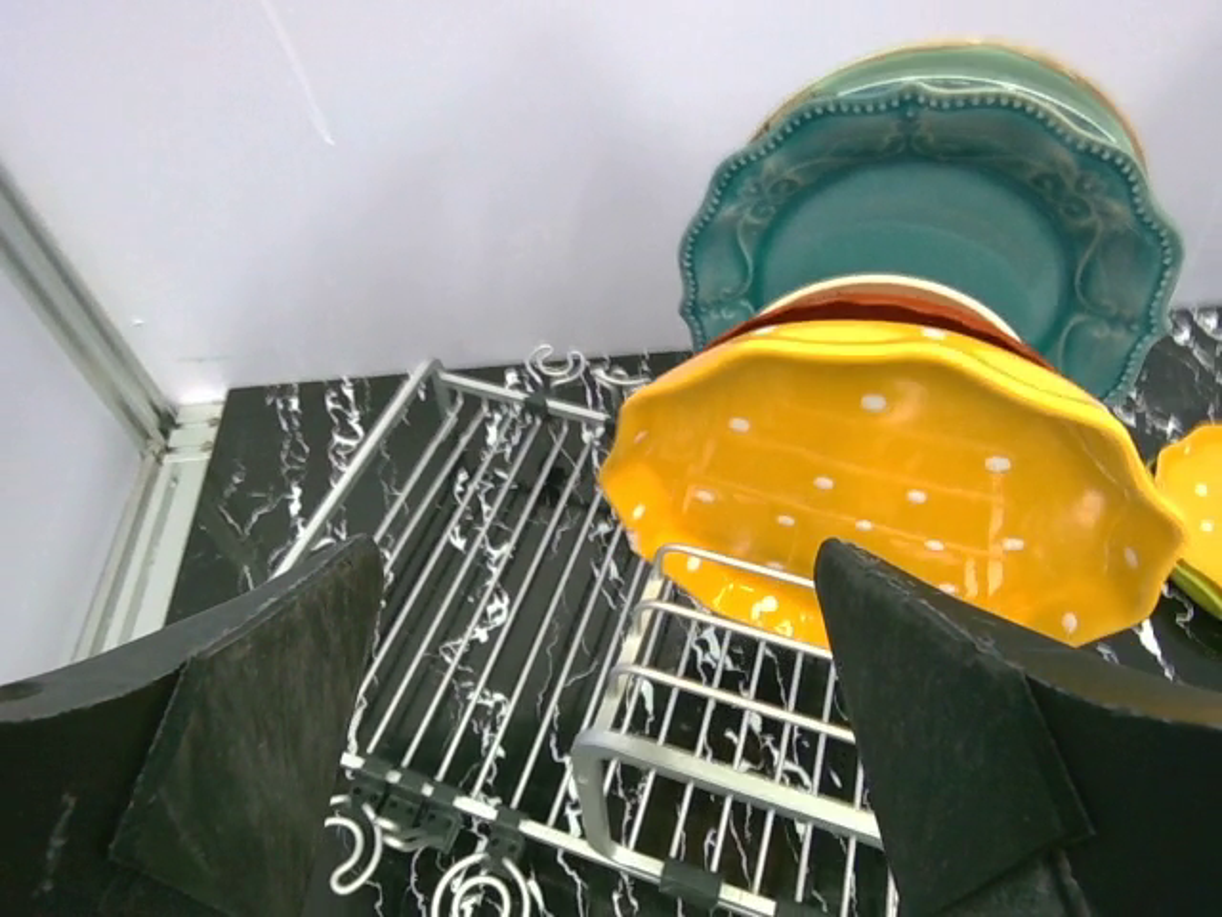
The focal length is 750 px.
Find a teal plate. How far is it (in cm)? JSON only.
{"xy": [965, 190], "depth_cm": 29.6}
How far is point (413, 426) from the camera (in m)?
0.664
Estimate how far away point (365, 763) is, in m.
0.406
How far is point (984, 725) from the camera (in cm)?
8.6
